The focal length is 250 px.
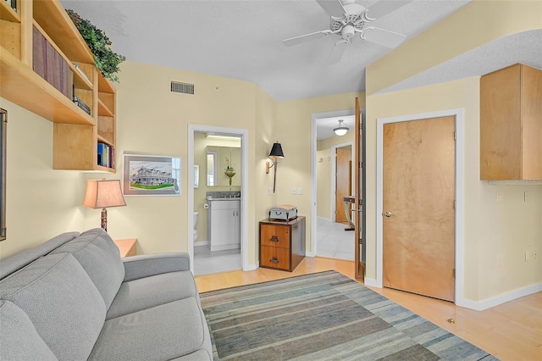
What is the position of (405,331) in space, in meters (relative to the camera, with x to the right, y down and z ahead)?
(1.11, 1.25, 2.05)

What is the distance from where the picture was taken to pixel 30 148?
155 centimetres

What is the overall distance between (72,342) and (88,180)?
1924 millimetres

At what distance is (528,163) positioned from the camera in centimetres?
225

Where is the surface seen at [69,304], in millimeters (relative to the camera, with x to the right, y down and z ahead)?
(-871, 535, 1071)

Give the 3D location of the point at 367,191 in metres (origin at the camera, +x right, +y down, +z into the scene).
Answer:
(1.18, 0.13, 3.05)

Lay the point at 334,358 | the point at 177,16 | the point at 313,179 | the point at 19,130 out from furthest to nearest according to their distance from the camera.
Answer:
1. the point at 313,179
2. the point at 177,16
3. the point at 334,358
4. the point at 19,130

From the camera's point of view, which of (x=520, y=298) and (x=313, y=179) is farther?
(x=313, y=179)

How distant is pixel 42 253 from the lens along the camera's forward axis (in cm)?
140

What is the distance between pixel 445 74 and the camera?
2.39 metres

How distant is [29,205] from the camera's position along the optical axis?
154 cm

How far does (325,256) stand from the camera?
415 centimetres

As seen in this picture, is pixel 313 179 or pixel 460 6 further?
pixel 313 179

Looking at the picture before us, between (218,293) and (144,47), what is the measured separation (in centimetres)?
273

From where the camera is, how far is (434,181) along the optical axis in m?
2.66

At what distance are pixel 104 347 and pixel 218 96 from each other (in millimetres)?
2857

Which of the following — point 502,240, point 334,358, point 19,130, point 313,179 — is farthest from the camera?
point 313,179

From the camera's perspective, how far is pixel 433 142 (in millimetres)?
2652

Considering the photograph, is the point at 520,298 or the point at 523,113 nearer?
the point at 523,113

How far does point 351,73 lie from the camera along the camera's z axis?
3.21 m

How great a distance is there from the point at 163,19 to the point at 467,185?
3289 mm

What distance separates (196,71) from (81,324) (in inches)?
114

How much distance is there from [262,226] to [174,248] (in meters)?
1.20
